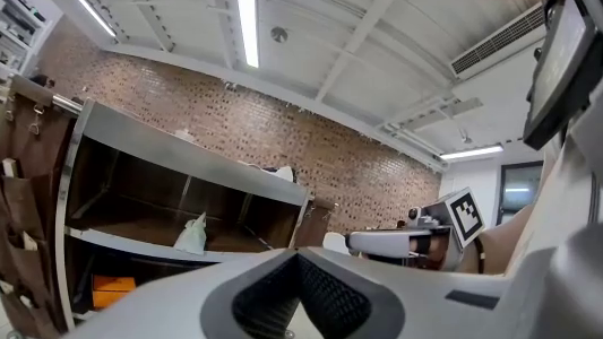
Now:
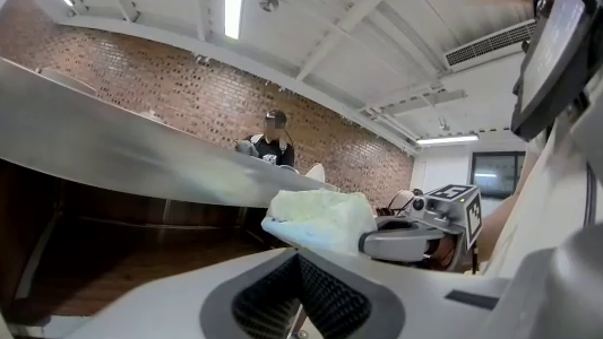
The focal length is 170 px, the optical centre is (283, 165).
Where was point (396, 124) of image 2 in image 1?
[418, 140]
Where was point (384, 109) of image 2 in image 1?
[402, 124]
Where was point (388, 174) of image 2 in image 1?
[412, 192]
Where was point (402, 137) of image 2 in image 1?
[426, 153]
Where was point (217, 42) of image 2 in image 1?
[243, 70]
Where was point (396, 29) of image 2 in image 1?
[400, 45]
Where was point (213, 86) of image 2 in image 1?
[239, 109]
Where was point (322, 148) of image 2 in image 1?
[341, 165]
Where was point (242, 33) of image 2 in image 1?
[261, 61]
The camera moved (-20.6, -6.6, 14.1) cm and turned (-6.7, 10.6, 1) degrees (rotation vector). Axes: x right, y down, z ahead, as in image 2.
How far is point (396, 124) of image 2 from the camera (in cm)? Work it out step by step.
Match in image 1: (418, 140)
Lens distortion: too large to triangulate
Estimated depth ≈ 299.7 cm
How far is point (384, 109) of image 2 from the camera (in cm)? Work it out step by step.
Match in image 1: (402, 124)
Lens distortion: too large to triangulate
Estimated depth ≈ 278.4 cm
